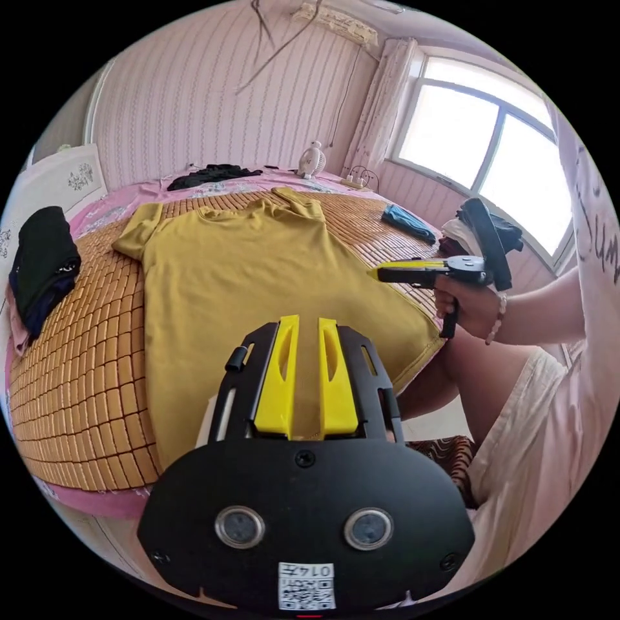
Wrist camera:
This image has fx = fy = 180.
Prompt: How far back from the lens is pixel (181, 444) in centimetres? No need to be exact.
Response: 14 cm

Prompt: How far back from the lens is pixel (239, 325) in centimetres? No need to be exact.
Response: 27 cm

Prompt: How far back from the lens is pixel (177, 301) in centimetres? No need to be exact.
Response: 27 cm

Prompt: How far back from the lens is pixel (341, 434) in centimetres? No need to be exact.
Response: 6 cm

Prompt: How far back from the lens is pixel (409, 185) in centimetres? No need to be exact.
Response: 179 cm

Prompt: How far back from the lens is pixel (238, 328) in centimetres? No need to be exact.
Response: 27 cm

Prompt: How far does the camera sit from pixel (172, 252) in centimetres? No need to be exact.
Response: 35 cm

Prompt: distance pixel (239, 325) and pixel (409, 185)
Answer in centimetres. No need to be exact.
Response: 264 cm

